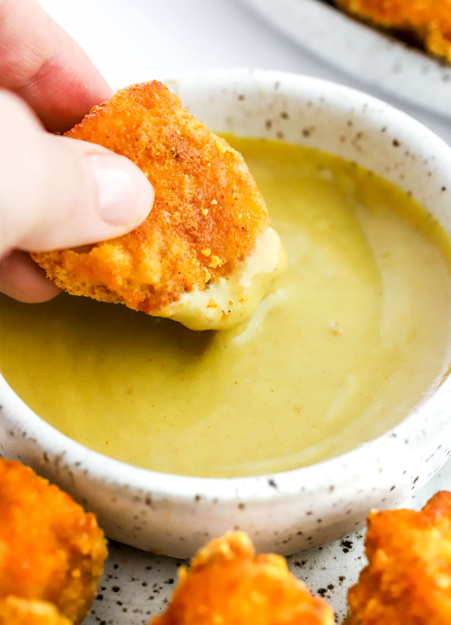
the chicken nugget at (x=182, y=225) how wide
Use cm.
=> 4
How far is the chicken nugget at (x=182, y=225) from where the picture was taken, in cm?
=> 20
